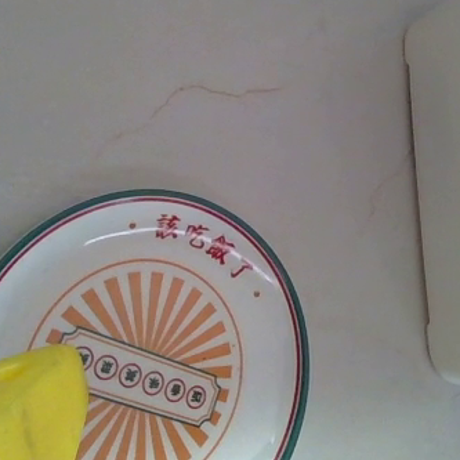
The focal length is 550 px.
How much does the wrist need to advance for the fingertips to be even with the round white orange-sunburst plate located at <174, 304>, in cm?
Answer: Approx. 15.3 cm.
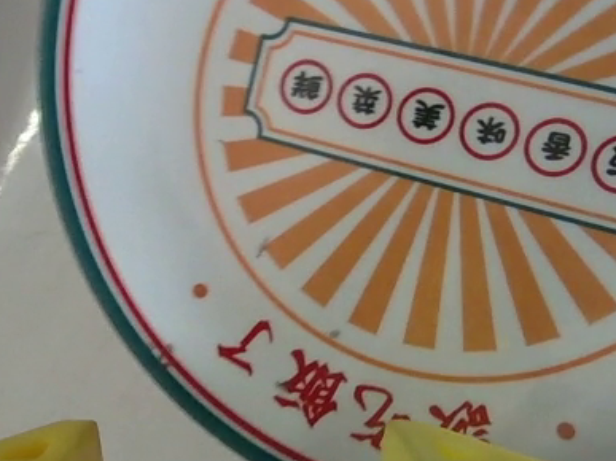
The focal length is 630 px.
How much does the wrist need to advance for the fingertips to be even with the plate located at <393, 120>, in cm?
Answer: Approx. 5.8 cm.
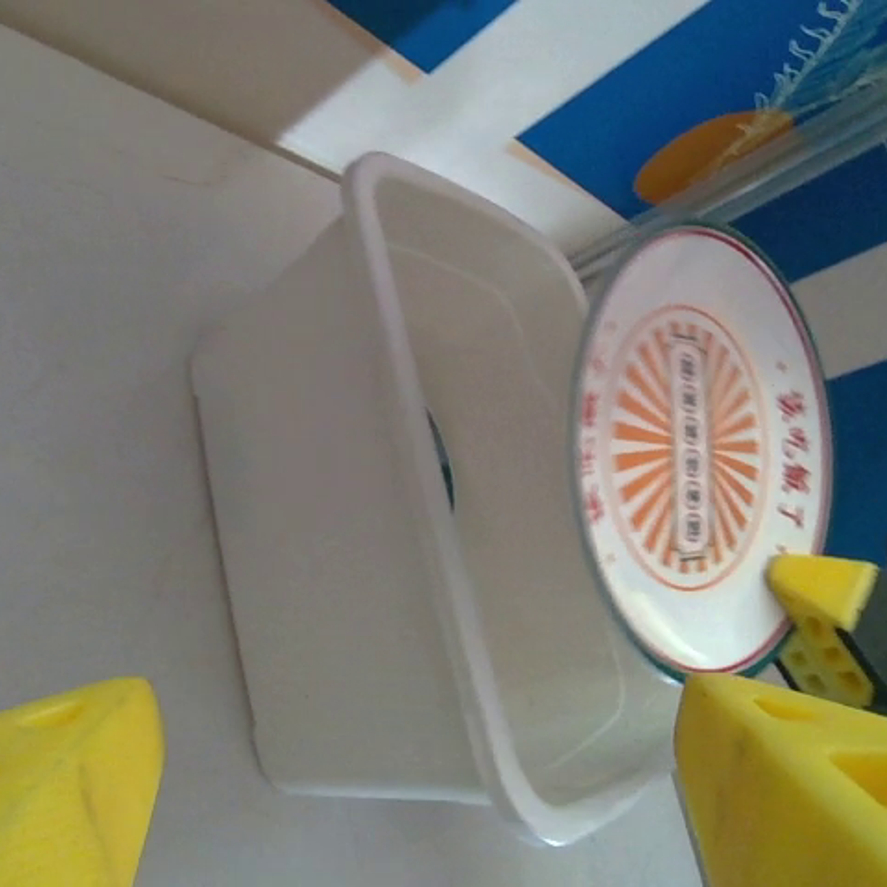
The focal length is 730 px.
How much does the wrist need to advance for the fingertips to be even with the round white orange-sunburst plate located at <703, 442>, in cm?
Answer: Approx. 19.7 cm.
